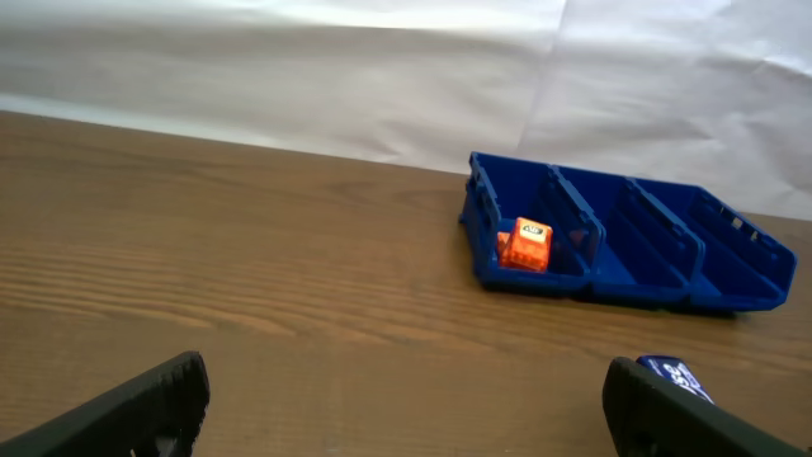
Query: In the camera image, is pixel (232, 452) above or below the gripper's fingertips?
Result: below
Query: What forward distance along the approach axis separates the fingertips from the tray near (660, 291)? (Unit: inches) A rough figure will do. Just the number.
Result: 10
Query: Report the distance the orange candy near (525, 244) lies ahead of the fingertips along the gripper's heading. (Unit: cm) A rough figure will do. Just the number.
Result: 28
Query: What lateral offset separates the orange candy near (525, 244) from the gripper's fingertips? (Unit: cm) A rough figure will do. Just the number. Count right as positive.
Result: +10
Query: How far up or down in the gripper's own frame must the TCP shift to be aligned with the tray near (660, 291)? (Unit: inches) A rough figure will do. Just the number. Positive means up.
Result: -6
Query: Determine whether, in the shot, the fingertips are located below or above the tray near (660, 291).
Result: below
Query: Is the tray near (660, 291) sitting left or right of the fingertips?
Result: right
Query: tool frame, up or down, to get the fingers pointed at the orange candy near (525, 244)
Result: down
